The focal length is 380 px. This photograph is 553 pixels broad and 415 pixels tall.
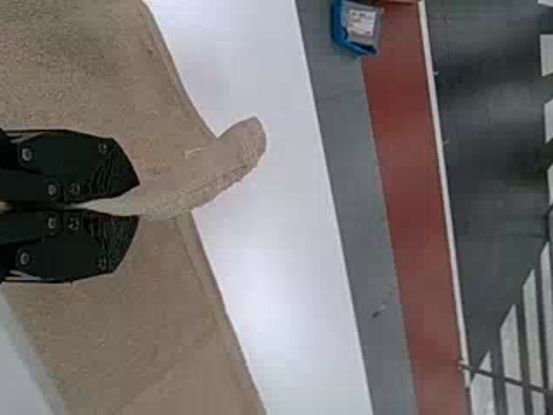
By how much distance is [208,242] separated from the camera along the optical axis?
390mm

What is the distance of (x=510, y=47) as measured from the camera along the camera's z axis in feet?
13.746

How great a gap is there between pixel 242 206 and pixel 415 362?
2714 millimetres

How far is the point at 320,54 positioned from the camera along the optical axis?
1.891m

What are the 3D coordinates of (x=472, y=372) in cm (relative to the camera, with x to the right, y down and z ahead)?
(156.1, 131.7, 301.6)

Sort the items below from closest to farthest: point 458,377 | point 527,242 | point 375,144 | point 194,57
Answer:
point 194,57 → point 375,144 → point 458,377 → point 527,242

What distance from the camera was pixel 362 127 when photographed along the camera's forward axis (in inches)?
85.49

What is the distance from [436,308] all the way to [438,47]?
6.522ft

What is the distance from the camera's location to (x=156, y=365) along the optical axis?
0.342 m

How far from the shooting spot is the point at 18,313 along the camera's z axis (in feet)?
0.868

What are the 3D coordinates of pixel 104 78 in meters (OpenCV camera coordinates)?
(-0.146, -0.109, 0.310)

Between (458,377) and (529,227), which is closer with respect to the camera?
(458,377)

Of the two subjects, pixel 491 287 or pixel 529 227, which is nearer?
pixel 491 287

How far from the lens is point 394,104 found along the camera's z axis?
95.76 inches

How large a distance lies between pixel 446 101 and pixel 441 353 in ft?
6.495

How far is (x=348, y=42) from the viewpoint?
6.040 ft

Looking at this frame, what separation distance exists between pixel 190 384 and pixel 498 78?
14.807 feet

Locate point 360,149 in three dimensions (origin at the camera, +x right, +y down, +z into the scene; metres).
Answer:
(0.477, -0.332, 2.158)

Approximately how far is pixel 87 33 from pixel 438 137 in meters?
2.935

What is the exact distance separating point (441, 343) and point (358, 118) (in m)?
1.953

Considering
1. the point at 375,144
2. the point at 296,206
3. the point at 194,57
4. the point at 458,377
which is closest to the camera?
the point at 194,57

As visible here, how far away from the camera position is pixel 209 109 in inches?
15.35

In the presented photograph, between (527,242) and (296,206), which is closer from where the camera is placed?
(296,206)
